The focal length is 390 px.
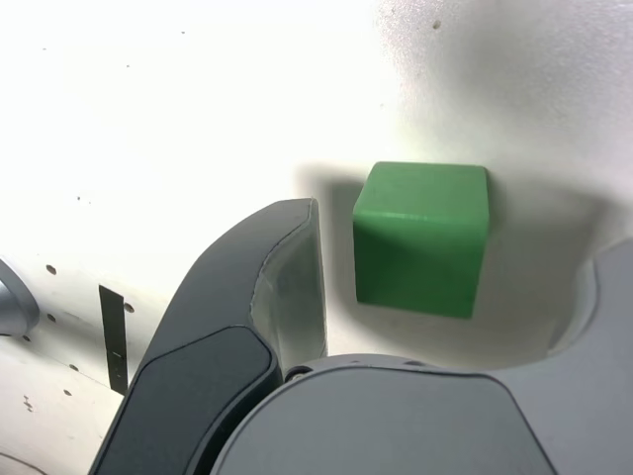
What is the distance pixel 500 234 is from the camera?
151 mm

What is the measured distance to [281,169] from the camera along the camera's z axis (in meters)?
0.167

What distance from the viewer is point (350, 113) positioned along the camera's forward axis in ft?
0.473

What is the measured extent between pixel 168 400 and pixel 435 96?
0.121 meters

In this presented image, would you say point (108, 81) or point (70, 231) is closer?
point (108, 81)

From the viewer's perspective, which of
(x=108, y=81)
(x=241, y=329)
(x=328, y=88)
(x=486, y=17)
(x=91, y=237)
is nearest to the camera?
(x=241, y=329)

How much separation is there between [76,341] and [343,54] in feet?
1.069

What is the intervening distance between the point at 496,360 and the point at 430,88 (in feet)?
0.442

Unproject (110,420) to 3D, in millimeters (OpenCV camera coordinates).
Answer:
(-215, 193, 405)

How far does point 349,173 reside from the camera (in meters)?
0.158

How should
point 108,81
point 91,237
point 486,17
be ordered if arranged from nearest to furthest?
point 486,17
point 108,81
point 91,237

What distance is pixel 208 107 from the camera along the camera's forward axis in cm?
16.2

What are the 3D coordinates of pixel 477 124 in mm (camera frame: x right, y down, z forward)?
(56, -39, 132)

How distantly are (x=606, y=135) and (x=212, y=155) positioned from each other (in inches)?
5.88

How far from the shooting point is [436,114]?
0.135 metres

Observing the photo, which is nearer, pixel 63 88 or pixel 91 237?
pixel 63 88

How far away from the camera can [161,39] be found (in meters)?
0.152

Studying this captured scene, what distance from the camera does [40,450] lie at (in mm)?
570

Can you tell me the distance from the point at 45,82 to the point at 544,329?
0.258 metres

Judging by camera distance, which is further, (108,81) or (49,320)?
(49,320)

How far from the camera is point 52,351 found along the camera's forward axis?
1.161 feet

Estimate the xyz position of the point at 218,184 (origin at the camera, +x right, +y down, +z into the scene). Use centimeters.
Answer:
(-4.5, -2.5, 18.3)
